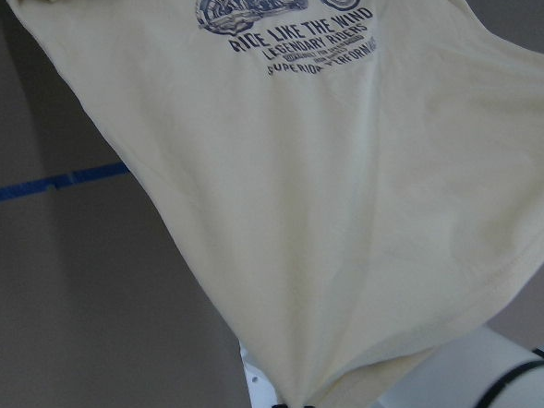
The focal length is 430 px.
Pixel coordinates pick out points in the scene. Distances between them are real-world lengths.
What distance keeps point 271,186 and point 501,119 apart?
22.7cm

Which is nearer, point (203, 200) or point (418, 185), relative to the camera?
point (203, 200)

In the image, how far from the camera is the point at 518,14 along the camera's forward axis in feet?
1.659

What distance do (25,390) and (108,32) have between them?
11.90 inches

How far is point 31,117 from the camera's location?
0.323 metres

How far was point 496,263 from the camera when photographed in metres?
0.288

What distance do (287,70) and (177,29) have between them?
8.7cm

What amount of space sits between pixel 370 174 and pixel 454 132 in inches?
4.01

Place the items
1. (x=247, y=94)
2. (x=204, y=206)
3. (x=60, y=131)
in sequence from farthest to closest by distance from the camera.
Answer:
(x=60, y=131)
(x=247, y=94)
(x=204, y=206)

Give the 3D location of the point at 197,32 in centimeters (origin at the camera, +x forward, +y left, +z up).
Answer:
(32.0, 5.6, 12.8)

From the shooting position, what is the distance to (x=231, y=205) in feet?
0.833

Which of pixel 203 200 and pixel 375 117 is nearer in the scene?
pixel 203 200

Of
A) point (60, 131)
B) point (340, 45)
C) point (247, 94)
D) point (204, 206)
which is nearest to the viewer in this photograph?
point (204, 206)

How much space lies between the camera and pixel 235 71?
1.025ft

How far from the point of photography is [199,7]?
1.068 feet

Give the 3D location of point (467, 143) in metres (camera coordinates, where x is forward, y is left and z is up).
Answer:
(0.356, -0.161, 0.050)

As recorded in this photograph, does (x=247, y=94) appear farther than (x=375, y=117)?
No

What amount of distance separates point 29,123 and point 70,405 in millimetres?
249

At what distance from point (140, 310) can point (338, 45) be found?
0.288 metres

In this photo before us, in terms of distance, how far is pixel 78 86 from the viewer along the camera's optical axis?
281 mm

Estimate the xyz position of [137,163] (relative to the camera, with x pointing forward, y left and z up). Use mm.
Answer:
(260, 82, 24)

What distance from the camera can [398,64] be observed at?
1.218 feet

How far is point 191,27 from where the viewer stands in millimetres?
319
